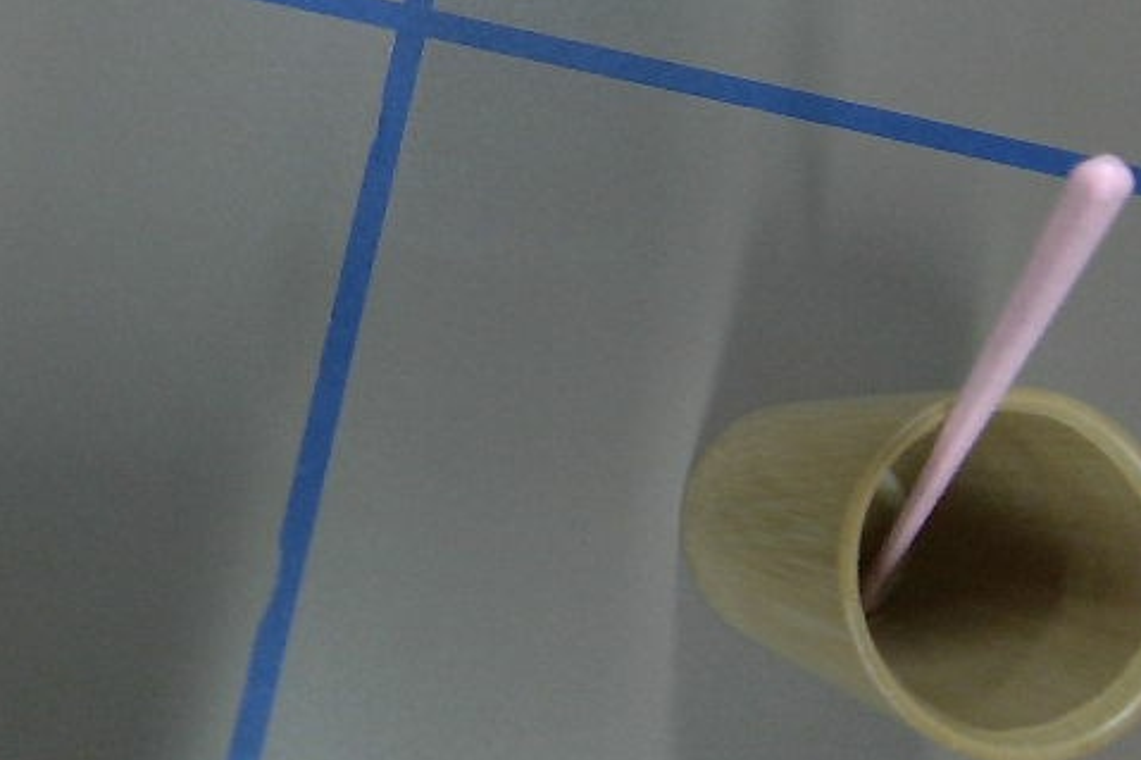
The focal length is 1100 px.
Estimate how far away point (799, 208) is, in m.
0.385
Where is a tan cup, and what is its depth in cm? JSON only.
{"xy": [1030, 632], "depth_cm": 28.6}
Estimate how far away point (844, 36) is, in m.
0.395
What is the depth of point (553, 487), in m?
0.365
